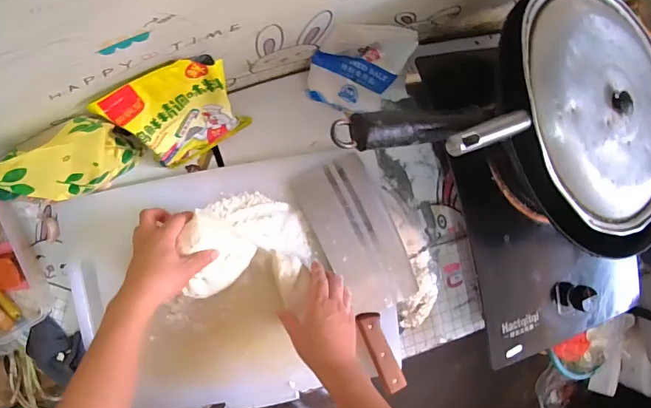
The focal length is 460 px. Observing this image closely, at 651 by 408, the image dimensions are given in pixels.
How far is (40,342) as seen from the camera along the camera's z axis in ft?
1.69

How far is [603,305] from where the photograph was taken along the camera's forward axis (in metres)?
0.61

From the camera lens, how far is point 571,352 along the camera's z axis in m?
0.94

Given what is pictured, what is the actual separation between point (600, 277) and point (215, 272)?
0.58 metres

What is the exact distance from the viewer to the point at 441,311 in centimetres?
64.8

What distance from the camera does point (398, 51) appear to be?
54.8 centimetres

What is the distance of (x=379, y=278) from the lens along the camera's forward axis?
1.985ft

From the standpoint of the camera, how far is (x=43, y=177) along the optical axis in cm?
41.7

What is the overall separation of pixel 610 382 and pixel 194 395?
114.0 cm

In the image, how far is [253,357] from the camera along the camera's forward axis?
0.58m

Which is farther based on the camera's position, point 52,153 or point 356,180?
point 356,180

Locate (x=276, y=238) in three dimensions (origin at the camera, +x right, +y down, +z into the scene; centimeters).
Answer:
(-6.3, 4.5, 58.8)

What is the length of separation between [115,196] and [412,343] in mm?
465

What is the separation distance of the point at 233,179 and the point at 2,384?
935mm

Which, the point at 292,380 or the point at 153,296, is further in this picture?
the point at 292,380

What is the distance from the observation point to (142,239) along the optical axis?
47.9 cm

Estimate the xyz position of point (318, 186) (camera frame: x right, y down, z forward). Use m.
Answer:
(-0.009, -0.023, 0.603)

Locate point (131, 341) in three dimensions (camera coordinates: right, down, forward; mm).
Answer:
(-177, 124, 377)

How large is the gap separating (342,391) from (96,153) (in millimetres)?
362

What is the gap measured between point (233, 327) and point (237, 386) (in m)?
0.09
